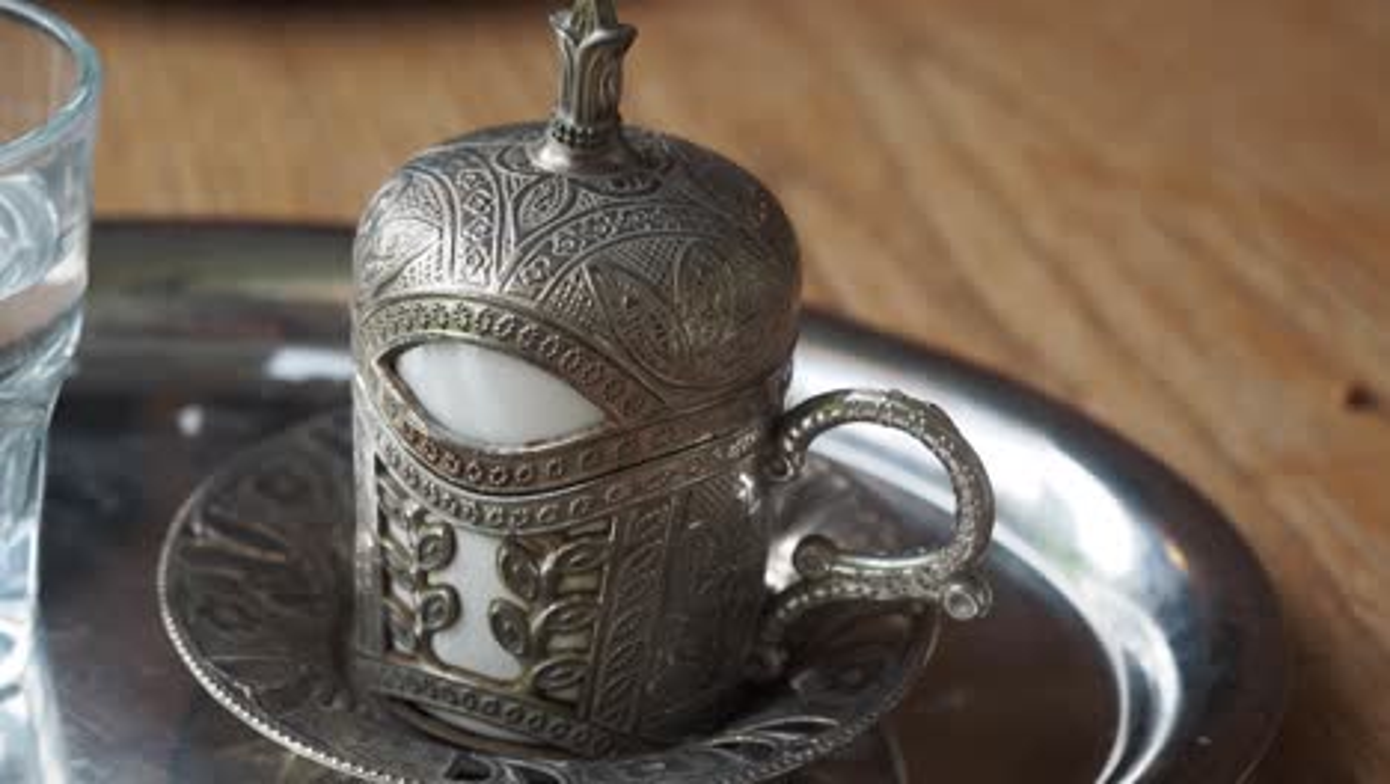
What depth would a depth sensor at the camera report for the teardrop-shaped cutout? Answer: About 44.2 cm from the camera.
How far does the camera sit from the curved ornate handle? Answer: About 47.0 cm.
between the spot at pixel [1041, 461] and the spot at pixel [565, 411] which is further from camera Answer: The spot at pixel [1041, 461], I'd say.
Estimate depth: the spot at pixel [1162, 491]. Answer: Close to 53.2 cm.
